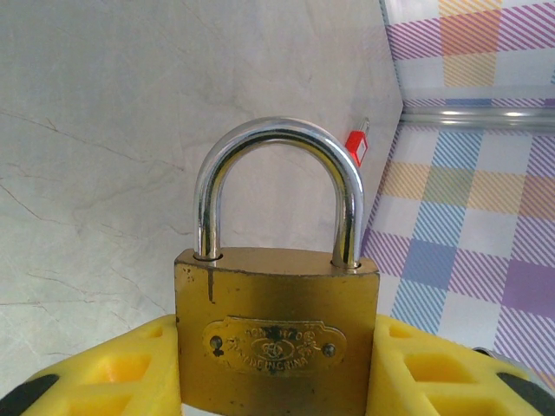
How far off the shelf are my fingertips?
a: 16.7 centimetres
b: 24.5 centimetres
a
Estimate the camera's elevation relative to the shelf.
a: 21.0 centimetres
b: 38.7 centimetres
a
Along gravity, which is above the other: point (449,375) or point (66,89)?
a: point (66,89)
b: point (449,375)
b
